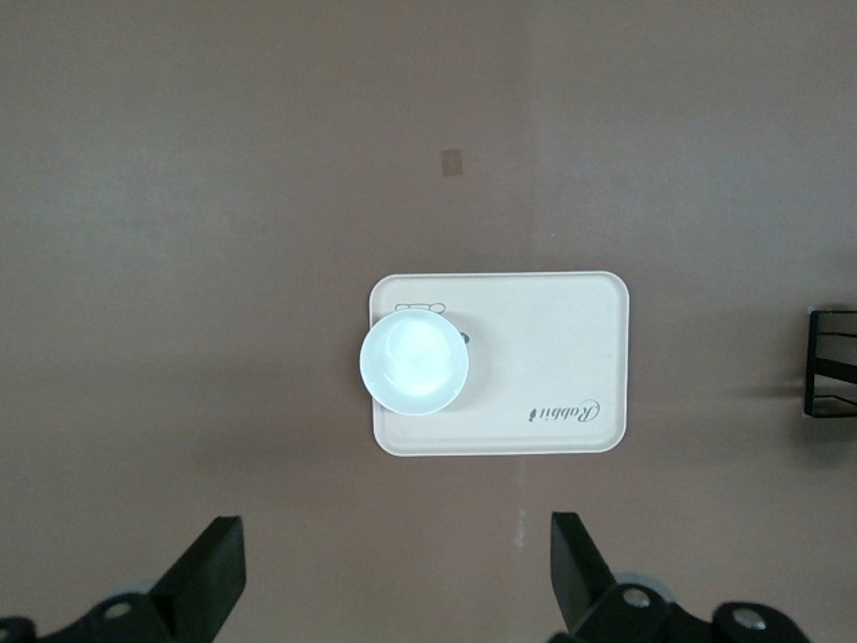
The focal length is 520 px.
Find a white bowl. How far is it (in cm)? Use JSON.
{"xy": [414, 363], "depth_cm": 60.9}
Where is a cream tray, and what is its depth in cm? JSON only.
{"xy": [549, 369], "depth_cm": 62.6}
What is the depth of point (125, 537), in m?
0.654
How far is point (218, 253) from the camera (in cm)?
61.3
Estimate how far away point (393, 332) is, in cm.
60.1
